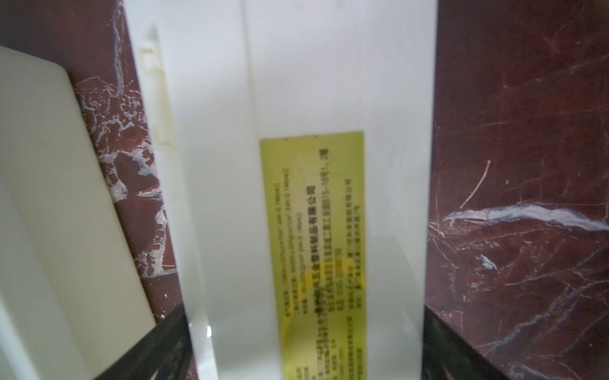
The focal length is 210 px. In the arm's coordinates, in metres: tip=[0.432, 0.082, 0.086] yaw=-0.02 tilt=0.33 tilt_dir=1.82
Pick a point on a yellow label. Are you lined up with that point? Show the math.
Yellow label: at (311, 167)
Spot straight below the gripper: (300, 308)
Error right in the picture ≈ 0.006 m
Error up in the picture ≈ 0.060 m
Picture right, in the arm's axes = (cos(yaw), sin(yaw)) = (cos(-0.02), sin(-0.02)) = (1.000, -0.020)
Picture up, in the arm's axes = (-sin(yaw), cos(yaw)) = (0.020, 1.000)
Move = error right × picture right + error up × picture up = 0.006 × (1.000, -0.020) + 0.060 × (0.020, 1.000) = (0.007, 0.060) m
Goal = tip + move = (0.432, 0.082) + (0.007, 0.060) = (0.439, 0.142) m
Distance to move = √(0.007² + 0.060²) = 0.060 m
Lined up (within 0.02 m)? 0.060 ≥ 0.02, so no
